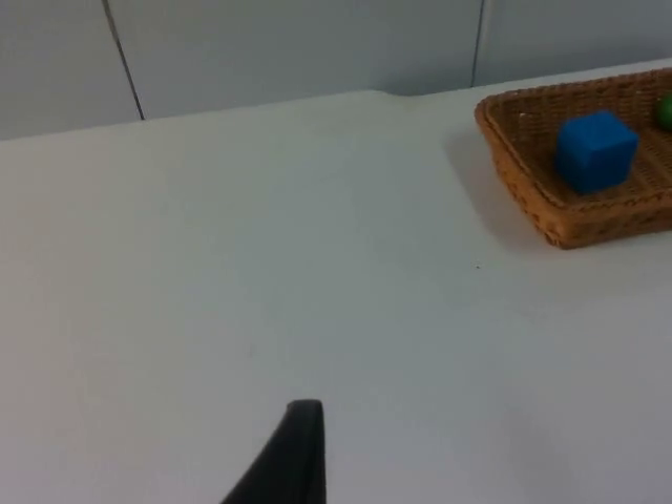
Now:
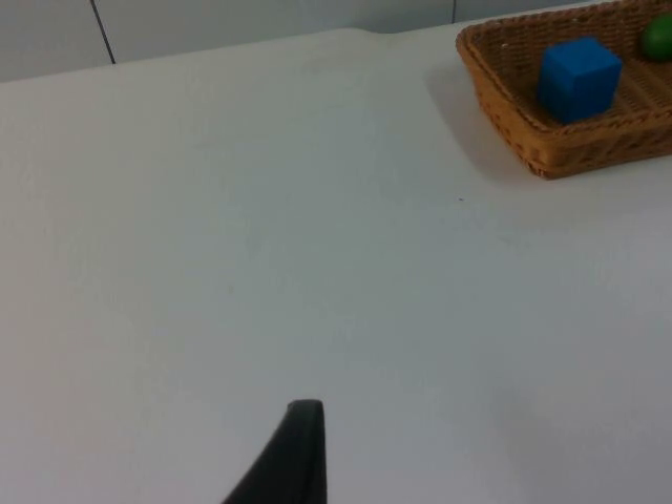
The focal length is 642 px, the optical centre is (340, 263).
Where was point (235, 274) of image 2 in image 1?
[255, 338]
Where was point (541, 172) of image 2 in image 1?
[557, 242]
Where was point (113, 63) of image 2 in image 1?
[141, 120]
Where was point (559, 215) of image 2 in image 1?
[574, 287]
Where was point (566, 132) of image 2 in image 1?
[582, 209]
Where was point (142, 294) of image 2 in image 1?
[164, 356]
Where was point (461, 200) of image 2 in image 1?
[478, 268]
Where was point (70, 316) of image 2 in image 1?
[94, 377]
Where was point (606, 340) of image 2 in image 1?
[621, 419]
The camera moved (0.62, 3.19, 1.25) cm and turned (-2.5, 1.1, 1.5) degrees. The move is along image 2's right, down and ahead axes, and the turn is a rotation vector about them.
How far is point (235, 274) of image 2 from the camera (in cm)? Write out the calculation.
Match in image 1: (255, 338)
Lens distortion: small
Corrected for the turn = (255, 338) rotated by (2.5, -1.1, -1.5) degrees = (244, 312)
Shift in y = 312 - 274 = 38 px
Pixels from centre = 312 - 263 = 49 px
Depth = (focal length · move down - pixels from centre · move ahead) / shift = (642 · 3.19 - 49 · 1.25) / 38 = (2047.98 - 61.25) / 38 = 1986.73 / 38 = 52.3 cm
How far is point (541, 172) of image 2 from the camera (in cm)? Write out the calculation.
Match in image 1: (557, 242)
Lens distortion: small
Corrected for the turn = (557, 242) rotated by (2.5, -1.1, -1.5) degrees = (543, 209)
Shift in y = 209 - 172 = 37 px
Pixels from centre = 209 - 263 = -54 px
Depth = (focal length · move down - pixels from centre · move ahead) / shift = (642 · 3.19 - (-54) · 1.25) / 37 = (2047.98 - (-67.5)) / 37 = 2115.48 / 37 = 57.2 cm
